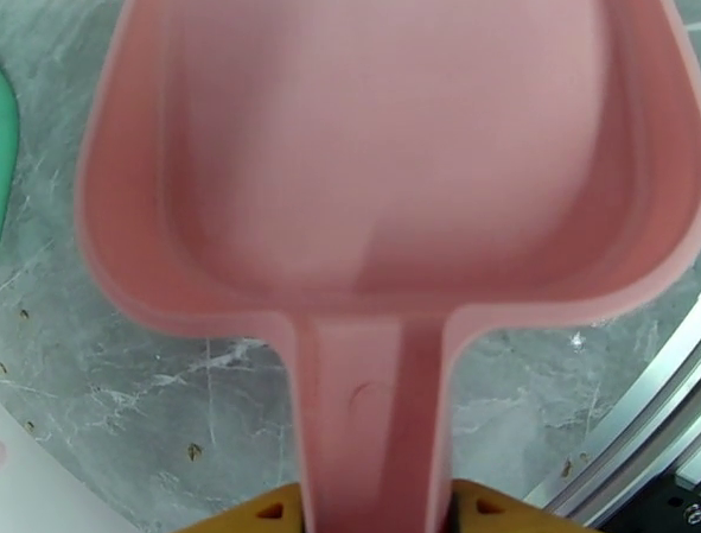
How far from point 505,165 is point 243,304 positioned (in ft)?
0.224

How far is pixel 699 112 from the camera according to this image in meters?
0.076

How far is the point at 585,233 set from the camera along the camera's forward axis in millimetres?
106

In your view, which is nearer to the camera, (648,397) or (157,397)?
(648,397)

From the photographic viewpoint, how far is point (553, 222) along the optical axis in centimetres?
10.9

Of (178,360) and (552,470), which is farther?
(178,360)

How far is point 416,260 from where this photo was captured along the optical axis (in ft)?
0.375

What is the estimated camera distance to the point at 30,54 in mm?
243

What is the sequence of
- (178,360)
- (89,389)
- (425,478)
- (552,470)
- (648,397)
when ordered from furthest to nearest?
(89,389)
(178,360)
(552,470)
(648,397)
(425,478)

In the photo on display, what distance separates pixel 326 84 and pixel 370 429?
0.086 metres

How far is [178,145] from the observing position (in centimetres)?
12.5

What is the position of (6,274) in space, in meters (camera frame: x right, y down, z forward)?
(-0.272, 0.008, 0.319)

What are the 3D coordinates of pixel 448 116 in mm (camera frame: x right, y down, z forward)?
(23, -36, 115)

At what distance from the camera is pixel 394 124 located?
11.8cm

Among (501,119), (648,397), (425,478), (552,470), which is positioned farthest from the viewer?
(552,470)

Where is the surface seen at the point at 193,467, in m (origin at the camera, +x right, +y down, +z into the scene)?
(-0.111, 0.139, 0.314)

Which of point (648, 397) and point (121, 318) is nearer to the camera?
point (648, 397)

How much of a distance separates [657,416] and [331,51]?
0.219 metres

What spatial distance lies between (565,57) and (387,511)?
0.363 ft

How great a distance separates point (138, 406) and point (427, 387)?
29.6cm

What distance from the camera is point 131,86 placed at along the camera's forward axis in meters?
0.114

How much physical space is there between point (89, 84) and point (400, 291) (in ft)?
0.739

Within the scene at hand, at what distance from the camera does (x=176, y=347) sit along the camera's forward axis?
275mm
